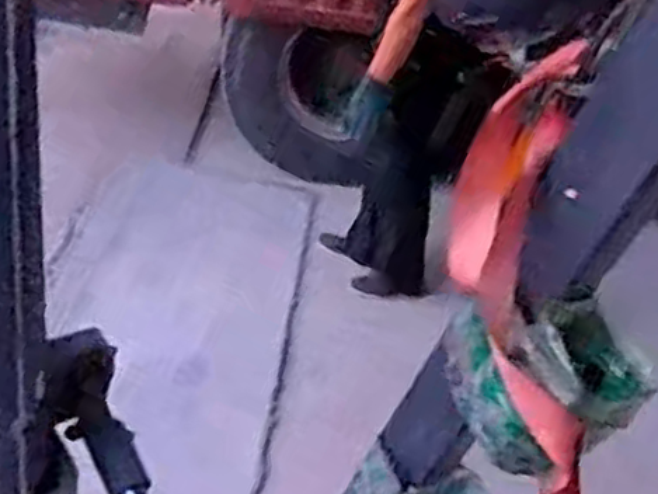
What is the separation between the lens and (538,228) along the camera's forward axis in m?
0.571

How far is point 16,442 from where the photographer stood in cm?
107.3

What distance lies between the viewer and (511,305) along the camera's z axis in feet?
1.942

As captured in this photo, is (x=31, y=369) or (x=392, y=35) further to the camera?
(x=392, y=35)

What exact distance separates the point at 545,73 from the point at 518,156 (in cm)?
5.4

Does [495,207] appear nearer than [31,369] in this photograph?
Yes

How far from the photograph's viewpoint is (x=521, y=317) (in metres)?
0.593

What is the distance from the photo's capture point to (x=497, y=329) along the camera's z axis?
23.44 inches

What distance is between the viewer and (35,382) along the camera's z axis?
1.069 meters

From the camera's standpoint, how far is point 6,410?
106.0 centimetres

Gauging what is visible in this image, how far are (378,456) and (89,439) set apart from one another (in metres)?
0.587

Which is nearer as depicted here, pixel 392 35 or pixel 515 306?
pixel 515 306

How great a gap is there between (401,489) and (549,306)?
0.850 ft

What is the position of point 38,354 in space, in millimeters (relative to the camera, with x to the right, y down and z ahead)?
(-344, 127, 1062)

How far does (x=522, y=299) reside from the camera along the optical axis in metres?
0.589

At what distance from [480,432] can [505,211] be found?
0.149 meters

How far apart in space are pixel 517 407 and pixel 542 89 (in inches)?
7.71

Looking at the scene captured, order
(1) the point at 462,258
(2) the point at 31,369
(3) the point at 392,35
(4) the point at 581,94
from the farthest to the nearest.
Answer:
(3) the point at 392,35 → (2) the point at 31,369 → (1) the point at 462,258 → (4) the point at 581,94

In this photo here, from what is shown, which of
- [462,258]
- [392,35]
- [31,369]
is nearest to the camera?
[462,258]

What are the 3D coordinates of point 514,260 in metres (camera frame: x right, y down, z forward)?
(0.119, 0.009, 0.582)

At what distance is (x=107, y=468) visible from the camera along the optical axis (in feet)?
4.080

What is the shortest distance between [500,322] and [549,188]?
9.5cm

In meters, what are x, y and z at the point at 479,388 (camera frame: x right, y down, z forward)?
(0.100, 0.094, 0.601)
